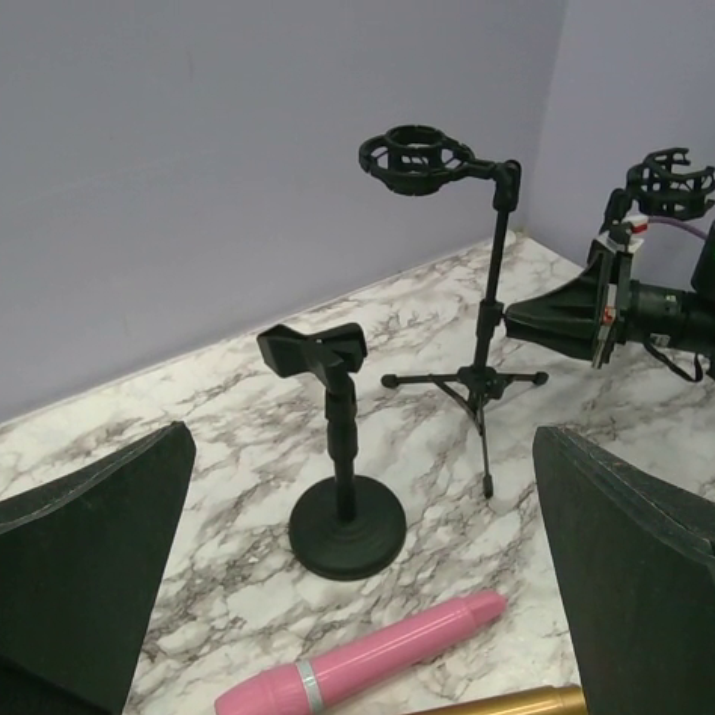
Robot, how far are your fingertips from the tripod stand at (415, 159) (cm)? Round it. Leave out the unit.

40

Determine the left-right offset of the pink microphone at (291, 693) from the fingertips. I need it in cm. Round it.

left by 6

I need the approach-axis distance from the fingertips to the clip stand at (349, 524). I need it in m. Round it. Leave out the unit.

0.16

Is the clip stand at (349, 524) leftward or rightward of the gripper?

left

